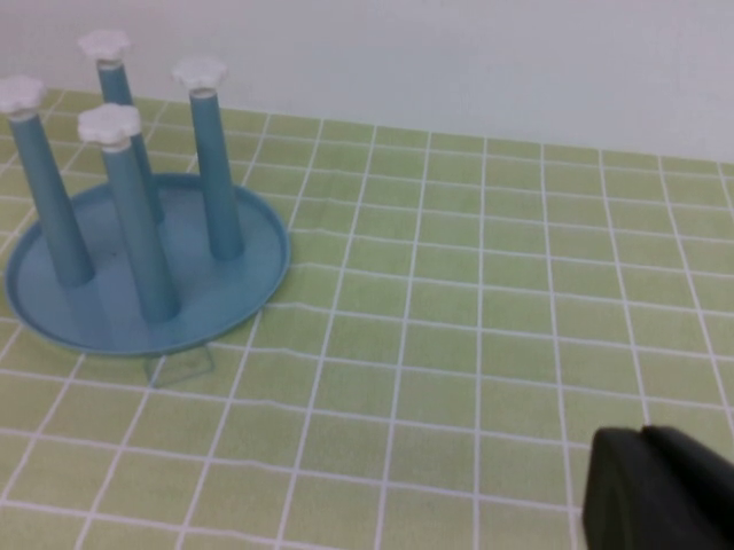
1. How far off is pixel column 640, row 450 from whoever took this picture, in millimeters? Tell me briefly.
Pixel column 640, row 450 appears at a camera distance of 103 millimeters.
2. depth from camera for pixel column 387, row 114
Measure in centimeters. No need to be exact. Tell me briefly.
The range from the camera to pixel column 387, row 114 is 63 centimeters.
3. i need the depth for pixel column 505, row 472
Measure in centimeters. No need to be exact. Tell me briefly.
The estimated depth of pixel column 505, row 472 from the camera is 38 centimeters.
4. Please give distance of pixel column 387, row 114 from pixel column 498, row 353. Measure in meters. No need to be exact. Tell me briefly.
Taking depth into account, pixel column 387, row 114 and pixel column 498, row 353 are 0.28 meters apart.
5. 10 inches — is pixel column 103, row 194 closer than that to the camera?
No.
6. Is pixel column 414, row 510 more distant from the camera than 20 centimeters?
Yes.
